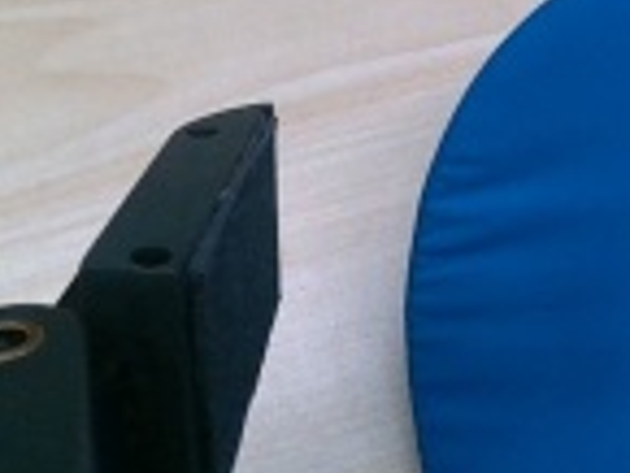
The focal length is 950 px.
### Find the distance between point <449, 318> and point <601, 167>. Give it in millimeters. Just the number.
34

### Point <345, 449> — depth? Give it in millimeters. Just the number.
151

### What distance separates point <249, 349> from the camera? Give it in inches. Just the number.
3.8

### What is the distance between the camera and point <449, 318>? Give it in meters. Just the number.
0.144

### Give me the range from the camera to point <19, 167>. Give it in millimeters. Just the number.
184

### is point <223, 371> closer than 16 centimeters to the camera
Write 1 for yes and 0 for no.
1

